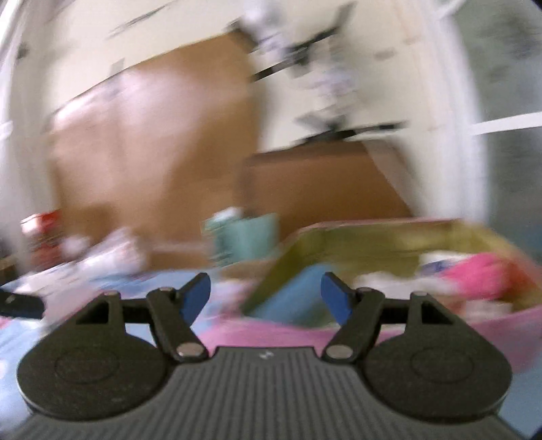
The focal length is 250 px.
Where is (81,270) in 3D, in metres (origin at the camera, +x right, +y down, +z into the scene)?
(-0.361, 0.104, 0.400)

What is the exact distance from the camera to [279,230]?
0.535 m

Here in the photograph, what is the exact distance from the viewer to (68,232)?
2.232 ft

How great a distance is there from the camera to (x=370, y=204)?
491mm

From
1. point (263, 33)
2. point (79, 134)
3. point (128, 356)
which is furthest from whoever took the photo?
point (79, 134)

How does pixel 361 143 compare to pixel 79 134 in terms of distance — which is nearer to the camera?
pixel 361 143

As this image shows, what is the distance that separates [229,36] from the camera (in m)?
0.498

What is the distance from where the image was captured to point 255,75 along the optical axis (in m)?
0.513

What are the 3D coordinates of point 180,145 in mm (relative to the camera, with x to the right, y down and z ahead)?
(-194, -171, 556)

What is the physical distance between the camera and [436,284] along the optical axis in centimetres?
25.0

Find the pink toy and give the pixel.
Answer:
(481, 276)

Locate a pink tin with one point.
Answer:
(390, 325)

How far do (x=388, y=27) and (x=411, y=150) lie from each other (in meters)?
0.326

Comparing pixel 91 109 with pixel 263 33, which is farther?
pixel 91 109

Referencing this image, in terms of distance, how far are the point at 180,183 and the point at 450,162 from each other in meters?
0.630

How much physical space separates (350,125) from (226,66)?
0.310m

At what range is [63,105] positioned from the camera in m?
0.608

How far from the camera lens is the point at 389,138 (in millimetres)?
482

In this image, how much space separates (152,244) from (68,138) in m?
0.482
